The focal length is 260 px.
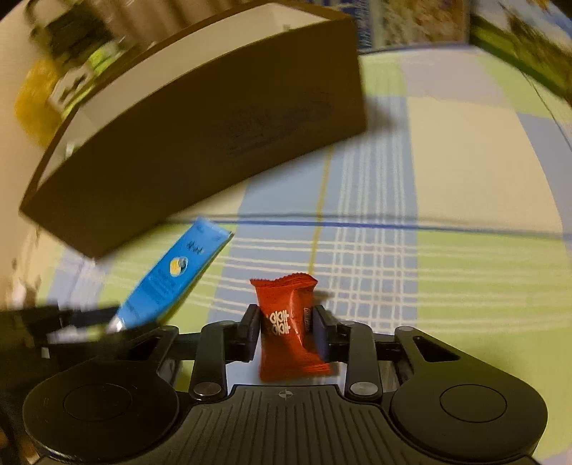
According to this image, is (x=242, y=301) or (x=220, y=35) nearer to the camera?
(x=242, y=301)

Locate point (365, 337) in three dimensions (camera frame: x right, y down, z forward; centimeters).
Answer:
(2.7, 3.1, 8.5)

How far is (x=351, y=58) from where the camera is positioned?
0.162 m

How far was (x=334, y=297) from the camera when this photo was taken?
0.564 ft

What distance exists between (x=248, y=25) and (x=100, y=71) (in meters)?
1.236

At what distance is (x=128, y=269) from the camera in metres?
0.235

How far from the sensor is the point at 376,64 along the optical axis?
288 mm

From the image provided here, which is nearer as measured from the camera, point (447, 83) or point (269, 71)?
point (269, 71)

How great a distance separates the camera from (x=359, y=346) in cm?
8.0

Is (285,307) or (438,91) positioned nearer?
(285,307)

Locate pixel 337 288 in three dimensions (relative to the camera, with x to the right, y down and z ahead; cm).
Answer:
(3.4, 2.7, 17.4)

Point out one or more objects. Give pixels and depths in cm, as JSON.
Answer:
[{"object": "brown box", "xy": [214, 136], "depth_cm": 19.1}, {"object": "red packet", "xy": [286, 304], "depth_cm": 13.2}, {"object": "blue tube", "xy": [171, 279], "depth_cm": 20.3}]

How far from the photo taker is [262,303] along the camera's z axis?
13.6 cm

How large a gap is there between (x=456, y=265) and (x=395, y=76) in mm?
255

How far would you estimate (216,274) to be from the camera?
0.204m

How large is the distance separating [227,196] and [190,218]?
0.041 meters

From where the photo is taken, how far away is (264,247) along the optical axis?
204 millimetres

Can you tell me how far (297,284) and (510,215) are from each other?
7.07 inches
